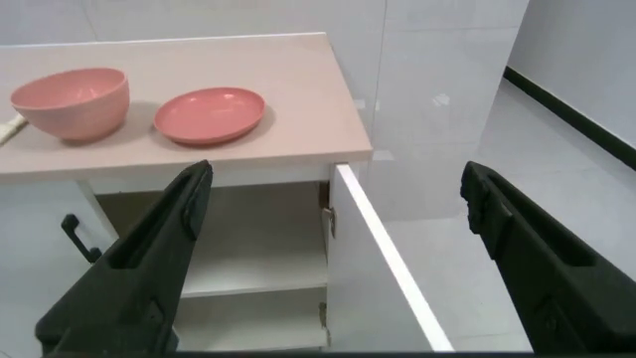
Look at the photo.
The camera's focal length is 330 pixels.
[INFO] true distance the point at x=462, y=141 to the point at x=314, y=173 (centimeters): 92
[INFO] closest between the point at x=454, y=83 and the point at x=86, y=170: point at x=86, y=170
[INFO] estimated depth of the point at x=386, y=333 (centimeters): 36
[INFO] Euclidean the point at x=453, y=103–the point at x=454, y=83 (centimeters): 8
